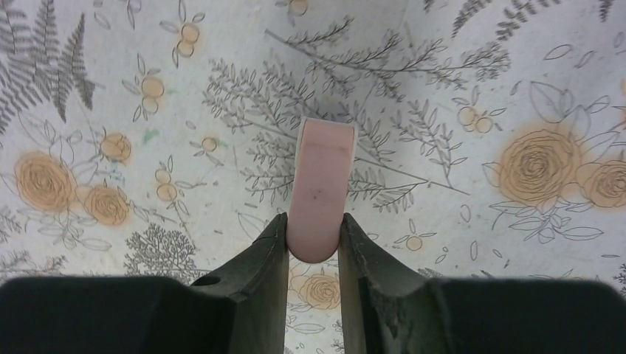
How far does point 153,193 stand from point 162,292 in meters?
0.182

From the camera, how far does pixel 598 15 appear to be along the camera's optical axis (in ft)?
0.483

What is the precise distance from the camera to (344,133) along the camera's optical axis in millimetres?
135

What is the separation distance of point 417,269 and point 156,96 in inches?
7.15

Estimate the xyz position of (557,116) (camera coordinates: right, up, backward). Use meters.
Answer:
(0.124, 0.033, -0.161)

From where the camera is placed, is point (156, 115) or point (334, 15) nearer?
point (334, 15)

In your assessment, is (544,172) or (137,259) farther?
(137,259)

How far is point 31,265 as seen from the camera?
0.218 meters

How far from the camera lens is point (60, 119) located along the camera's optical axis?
0.186 metres

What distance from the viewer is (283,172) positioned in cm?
18.3

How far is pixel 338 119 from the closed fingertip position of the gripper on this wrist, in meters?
0.057

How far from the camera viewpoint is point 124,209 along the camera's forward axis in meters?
0.199

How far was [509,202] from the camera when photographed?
6.95 inches

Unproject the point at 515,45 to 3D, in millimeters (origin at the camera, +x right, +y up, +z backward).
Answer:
(97, 66, -154)

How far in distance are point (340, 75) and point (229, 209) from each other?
0.100m

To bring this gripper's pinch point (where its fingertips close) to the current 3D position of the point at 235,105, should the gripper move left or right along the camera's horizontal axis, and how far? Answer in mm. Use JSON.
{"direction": "left", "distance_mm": 43}

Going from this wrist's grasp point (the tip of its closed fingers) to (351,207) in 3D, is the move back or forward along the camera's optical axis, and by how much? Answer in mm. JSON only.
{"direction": "forward", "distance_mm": 36}

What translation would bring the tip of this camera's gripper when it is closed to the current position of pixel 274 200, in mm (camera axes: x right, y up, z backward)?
(-24, 7, -39)

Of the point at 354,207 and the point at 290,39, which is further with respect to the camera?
the point at 354,207

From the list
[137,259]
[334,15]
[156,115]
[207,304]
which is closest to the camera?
[207,304]

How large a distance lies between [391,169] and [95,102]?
17.2cm

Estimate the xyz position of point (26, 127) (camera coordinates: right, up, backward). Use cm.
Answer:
(-17.3, 3.2, -18.9)

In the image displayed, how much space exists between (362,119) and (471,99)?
56 mm

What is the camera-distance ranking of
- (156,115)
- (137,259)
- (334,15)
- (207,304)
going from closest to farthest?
1. (207,304)
2. (334,15)
3. (156,115)
4. (137,259)

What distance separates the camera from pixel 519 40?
0.153 meters

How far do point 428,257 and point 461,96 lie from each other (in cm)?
9.4

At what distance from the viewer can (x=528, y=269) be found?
187 millimetres
